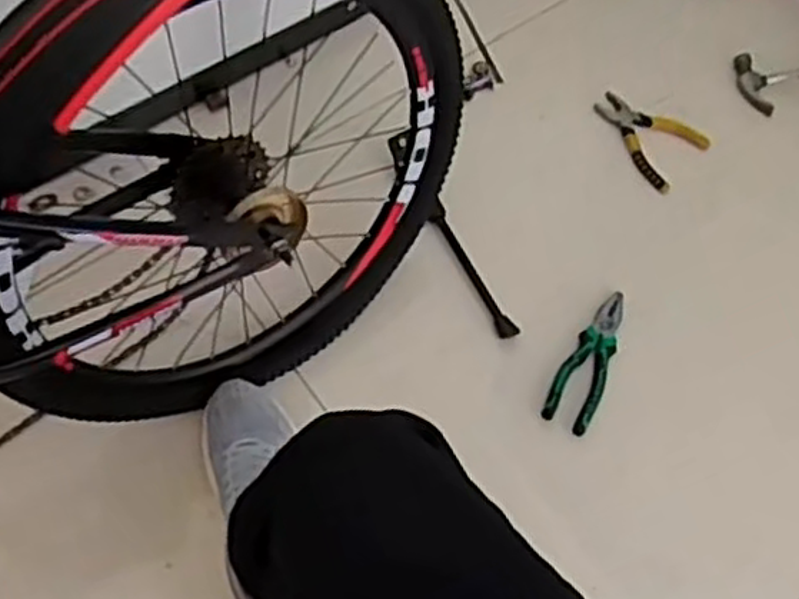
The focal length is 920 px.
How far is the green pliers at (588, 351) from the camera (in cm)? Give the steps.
Opposite edges: (611, 294), (552, 420)
Physical size parallel to the image plane ≈ 16.6 cm
Apparent size = sqrt((611 - 552)^2 + (420 - 294)^2) = 139 px
Depth = focal length * physical size / apparent size = 920 * 16.6 / 139 = 109.9 cm
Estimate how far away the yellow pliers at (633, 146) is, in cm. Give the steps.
Opposite edges: (594, 111), (667, 181)
Physical size parallel to the image plane ≈ 13.2 cm
Apparent size = sqrt((667 - 594)^2 + (181 - 111)^2) = 101 px
Depth = focal length * physical size / apparent size = 920 * 13.2 / 101 = 120.2 cm
